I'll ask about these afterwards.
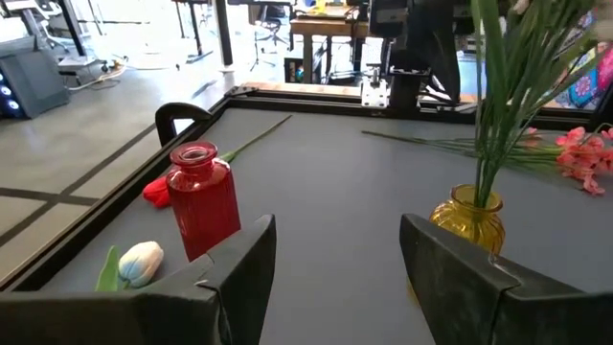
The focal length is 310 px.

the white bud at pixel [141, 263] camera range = 27.9 centimetres.
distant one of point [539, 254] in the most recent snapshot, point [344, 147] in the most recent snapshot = Point [344, 147] in the most recent snapshot.
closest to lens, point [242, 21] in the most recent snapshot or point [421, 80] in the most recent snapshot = Point [421, 80] in the most recent snapshot.
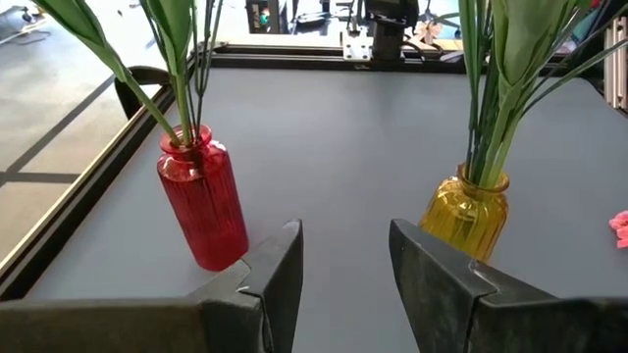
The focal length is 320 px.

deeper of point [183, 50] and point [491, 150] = Point [491, 150].
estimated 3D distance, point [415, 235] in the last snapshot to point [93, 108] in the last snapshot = 255.5 centimetres.
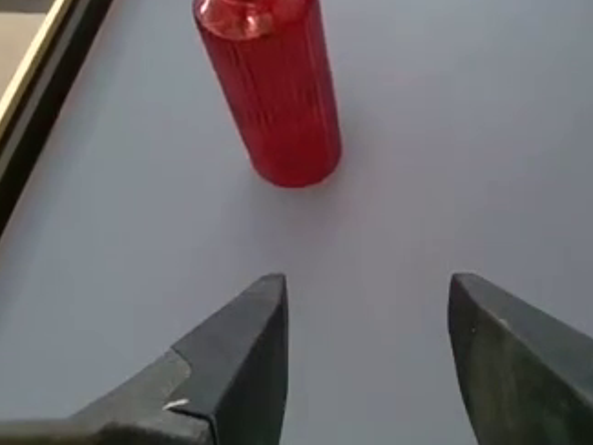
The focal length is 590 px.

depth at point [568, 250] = 28.5 centimetres.
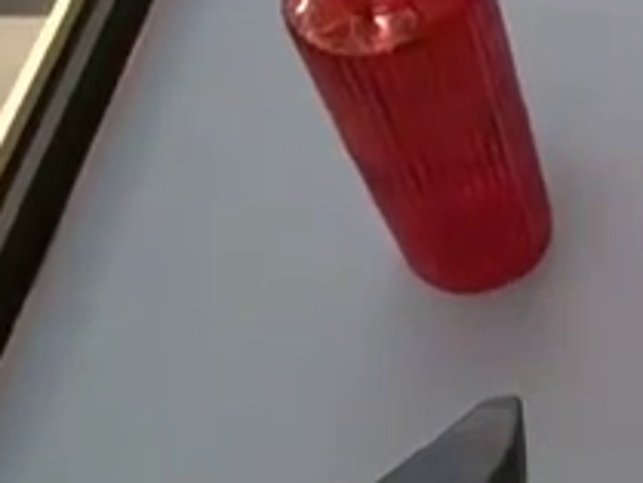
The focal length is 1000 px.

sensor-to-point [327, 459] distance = 31.0 centimetres.
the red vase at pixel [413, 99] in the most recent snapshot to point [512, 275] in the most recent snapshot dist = 9.0 centimetres.
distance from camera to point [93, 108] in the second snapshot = 208.9 centimetres.
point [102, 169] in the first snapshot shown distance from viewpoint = 200.7 centimetres.
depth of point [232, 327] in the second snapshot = 4.2 centimetres.
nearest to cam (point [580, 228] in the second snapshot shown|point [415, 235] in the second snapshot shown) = Point [415, 235] in the second snapshot shown.
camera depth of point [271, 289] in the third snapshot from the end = 6.2 centimetres.
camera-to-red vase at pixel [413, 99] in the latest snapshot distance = 24.8 centimetres.
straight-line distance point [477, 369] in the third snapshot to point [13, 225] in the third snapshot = 31.4 centimetres.
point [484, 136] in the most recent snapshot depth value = 26.7 centimetres.
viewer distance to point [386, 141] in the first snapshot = 54.1 centimetres.
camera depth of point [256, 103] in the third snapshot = 25.9 centimetres.
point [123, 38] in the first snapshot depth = 414.8 centimetres.
